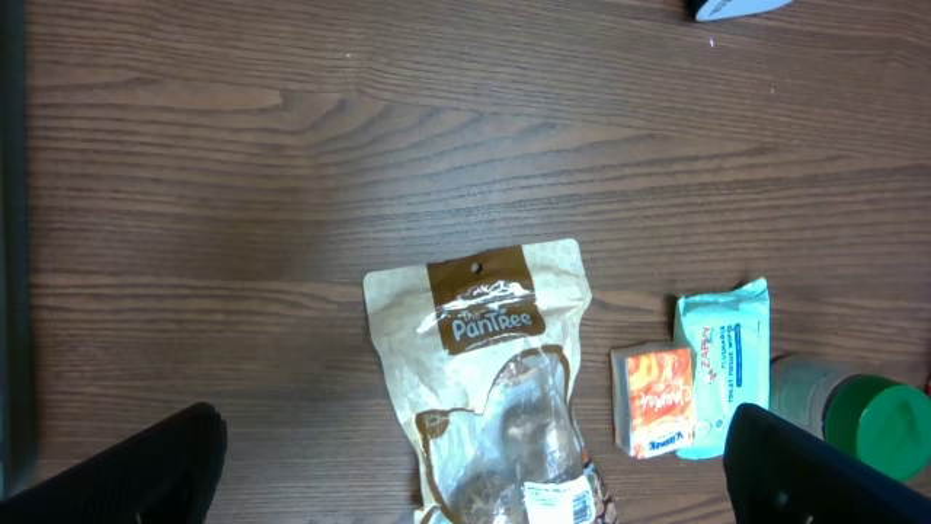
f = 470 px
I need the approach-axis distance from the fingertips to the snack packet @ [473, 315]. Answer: ~192 mm
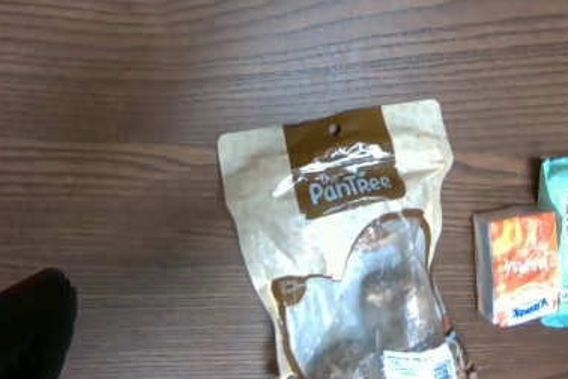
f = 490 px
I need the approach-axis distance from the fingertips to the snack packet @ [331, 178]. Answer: ~192 mm
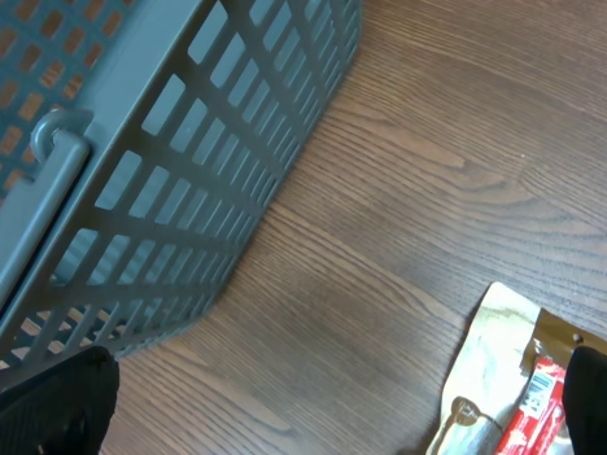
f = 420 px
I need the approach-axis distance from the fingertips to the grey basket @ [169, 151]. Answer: ~115 mm
